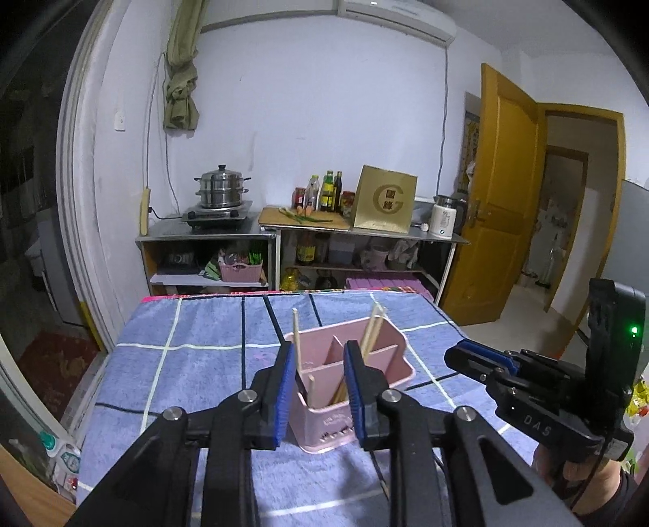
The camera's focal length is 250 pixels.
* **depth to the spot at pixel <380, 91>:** 4 feet
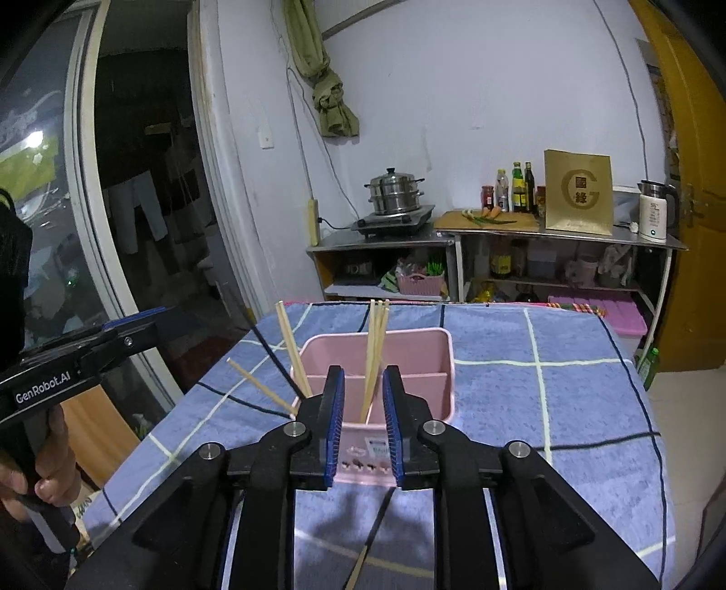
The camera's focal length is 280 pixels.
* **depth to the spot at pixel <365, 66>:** 4 feet
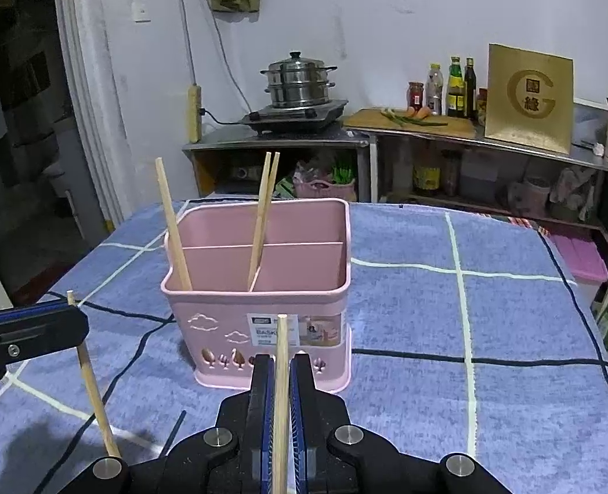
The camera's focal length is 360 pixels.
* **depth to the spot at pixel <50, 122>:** 8 feet
